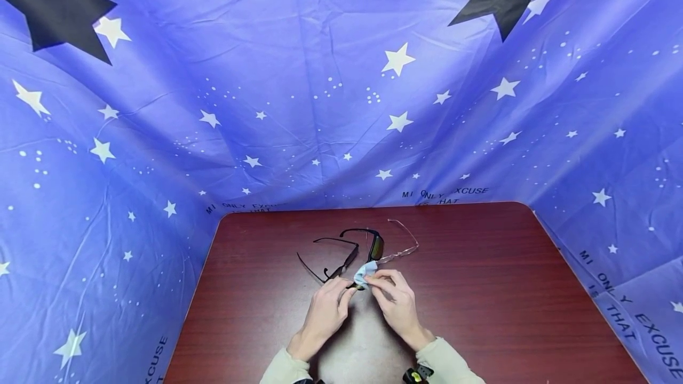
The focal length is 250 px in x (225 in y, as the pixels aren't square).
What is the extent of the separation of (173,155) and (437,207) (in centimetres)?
77.9

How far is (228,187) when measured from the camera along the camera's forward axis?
71.3 cm

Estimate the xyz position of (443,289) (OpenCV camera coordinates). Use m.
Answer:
(0.275, 0.271, 0.628)

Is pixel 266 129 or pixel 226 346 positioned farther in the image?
pixel 226 346

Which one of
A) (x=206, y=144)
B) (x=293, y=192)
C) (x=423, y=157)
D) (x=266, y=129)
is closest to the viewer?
(x=266, y=129)

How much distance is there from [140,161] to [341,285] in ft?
1.673

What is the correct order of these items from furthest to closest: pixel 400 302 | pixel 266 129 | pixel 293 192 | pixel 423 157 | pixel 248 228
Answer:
pixel 248 228
pixel 293 192
pixel 423 157
pixel 266 129
pixel 400 302

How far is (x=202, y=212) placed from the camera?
746 mm

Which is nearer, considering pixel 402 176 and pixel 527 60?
pixel 527 60

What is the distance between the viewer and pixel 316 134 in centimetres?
54.3

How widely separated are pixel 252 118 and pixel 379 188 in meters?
0.412

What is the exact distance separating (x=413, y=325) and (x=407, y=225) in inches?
14.63

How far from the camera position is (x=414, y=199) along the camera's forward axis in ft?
2.646

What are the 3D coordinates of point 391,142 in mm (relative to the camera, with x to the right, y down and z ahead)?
(128, -119, 551)

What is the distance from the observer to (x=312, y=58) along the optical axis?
0.408m

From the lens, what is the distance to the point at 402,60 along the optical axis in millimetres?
421

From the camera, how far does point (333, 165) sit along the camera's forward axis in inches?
24.06

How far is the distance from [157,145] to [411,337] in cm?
66.1

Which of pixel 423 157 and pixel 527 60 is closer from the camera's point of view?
pixel 527 60

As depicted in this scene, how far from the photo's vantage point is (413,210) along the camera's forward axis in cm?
82.9

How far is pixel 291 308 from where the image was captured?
2.074 ft

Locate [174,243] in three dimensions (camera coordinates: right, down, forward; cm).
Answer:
(-38.5, 14.1, 61.0)

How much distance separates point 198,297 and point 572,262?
0.976m
